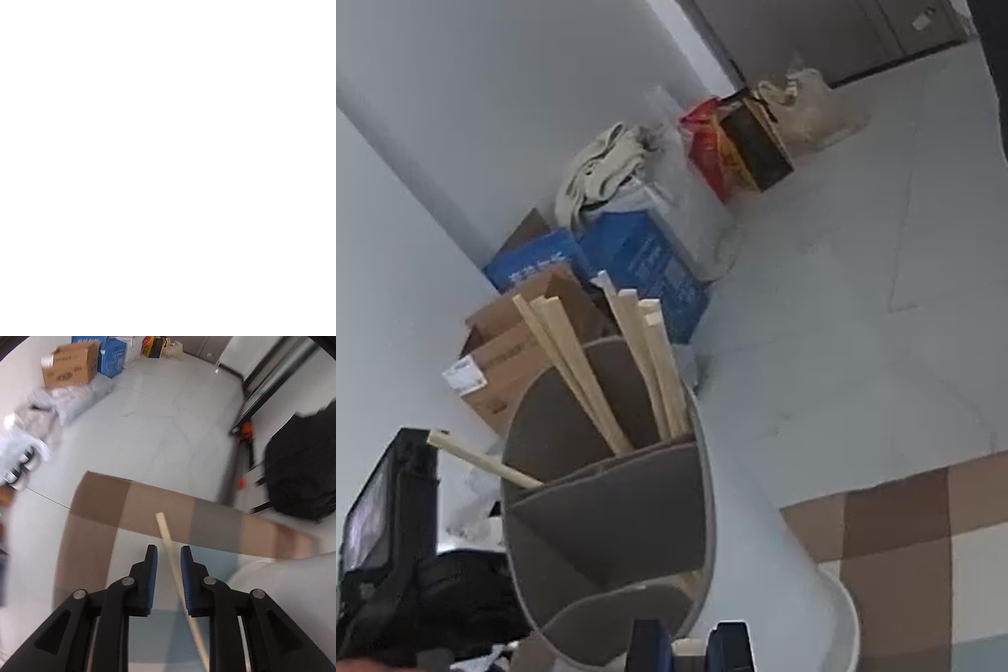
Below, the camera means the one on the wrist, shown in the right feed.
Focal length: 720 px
Q: Is it the point at (925,123) or the white divided utensil holder seen at (766,570) that's closer to the camera?
A: The white divided utensil holder seen at (766,570).
Q: In this picture, how far from the camera is the point at (983,378)?
A: 1.00 m.
Q: What's the distance from my viewpoint to the point at (413,172)?
A: 1.45 m.
Q: How far does the camera sit from the point at (824,431)?
A: 1.12 m.
Q: What depth does the camera see the point at (940,245) at?
A: 1.33 m.
Q: How far is the point at (862,668) from where the picture was taken?
A: 0.31 m.
Q: What's the depth of the point at (596,131) in this frame?
A: 1.99 m.
Q: What's the 3D distance the white divided utensil holder seen at (766,570) to the point at (940,245)?
A: 1.20 m.
